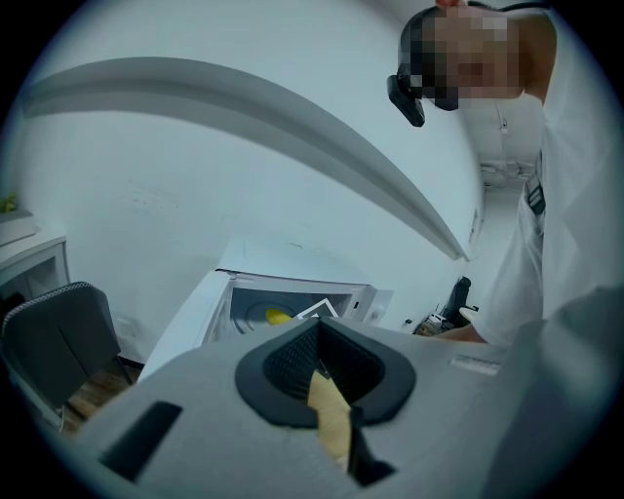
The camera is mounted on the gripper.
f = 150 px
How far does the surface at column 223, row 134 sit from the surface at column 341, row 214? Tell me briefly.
About 62.7 cm.

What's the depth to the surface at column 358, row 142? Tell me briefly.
Approximately 54.7 cm.

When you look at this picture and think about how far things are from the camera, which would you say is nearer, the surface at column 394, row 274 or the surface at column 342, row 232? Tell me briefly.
The surface at column 342, row 232 is closest.

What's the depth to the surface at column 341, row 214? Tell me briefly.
About 72.8 cm from the camera.

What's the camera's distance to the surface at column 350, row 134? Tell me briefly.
It's about 51.1 cm away.

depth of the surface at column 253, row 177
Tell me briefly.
51.8 cm.

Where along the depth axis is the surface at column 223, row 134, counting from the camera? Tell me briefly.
It's about 42.4 cm away.

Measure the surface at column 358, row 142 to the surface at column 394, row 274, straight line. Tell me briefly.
About 95.9 cm, straight-line.

